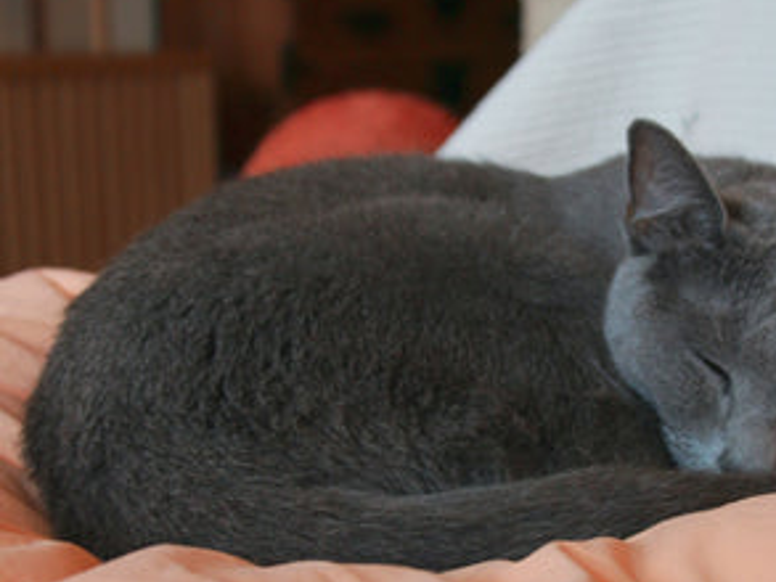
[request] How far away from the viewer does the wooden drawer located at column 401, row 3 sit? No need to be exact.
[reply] 11 feet
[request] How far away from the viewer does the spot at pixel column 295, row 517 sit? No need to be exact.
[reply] 4 feet
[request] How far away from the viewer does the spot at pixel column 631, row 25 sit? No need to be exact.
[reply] 6 feet
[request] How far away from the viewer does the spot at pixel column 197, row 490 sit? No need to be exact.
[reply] 4 feet
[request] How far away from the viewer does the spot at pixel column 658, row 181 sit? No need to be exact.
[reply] 5 feet
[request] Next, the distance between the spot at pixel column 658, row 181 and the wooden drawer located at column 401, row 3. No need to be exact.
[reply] 7 feet
